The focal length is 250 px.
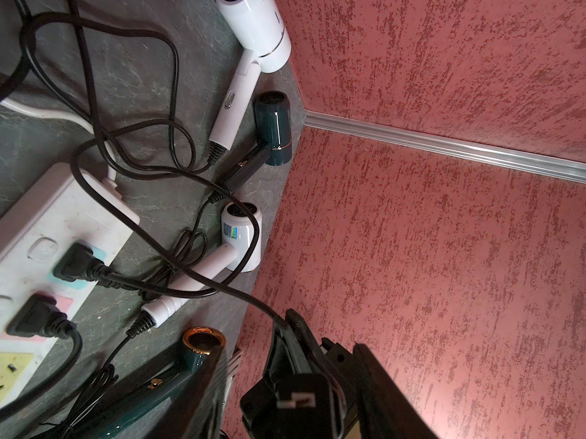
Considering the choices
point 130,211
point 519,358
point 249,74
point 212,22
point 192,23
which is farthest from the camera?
point 519,358

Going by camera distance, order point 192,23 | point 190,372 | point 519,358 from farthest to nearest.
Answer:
point 519,358 → point 190,372 → point 192,23

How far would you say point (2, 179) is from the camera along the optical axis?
0.17 metres

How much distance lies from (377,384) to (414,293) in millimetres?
704

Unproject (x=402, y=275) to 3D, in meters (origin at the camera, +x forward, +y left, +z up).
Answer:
(0.701, -0.308, -0.147)

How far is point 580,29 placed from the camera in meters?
0.33

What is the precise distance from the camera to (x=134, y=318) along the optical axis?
322mm

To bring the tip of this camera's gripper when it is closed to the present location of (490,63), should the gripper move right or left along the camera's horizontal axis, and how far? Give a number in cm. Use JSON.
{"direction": "right", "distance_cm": 33.4}

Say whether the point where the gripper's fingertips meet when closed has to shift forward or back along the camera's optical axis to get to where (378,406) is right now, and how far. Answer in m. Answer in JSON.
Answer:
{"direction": "back", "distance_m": 0.025}

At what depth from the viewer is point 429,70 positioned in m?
0.47

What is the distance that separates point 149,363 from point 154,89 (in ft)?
1.20

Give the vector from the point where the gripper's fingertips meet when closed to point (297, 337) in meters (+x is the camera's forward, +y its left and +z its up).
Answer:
(0.073, -0.004, -0.025)

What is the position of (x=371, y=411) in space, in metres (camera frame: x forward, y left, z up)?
(0.079, -0.025, -0.057)

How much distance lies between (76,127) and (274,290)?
2.142 feet

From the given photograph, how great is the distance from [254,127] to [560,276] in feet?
2.66

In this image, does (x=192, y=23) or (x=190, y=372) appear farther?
(x=190, y=372)

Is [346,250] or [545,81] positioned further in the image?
[346,250]

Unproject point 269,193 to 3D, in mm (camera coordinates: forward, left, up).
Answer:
(644, 61, 63)

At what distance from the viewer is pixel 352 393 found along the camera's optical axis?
18.5 centimetres

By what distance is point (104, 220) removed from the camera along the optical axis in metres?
0.22

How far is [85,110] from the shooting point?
0.21 m

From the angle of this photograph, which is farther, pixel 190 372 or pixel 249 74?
pixel 190 372

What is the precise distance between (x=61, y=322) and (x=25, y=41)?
17.2 cm

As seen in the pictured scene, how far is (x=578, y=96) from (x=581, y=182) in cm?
33.4

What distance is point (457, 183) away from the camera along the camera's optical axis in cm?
69.5

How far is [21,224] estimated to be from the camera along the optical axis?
167 millimetres

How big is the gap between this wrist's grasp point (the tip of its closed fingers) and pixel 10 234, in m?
0.21
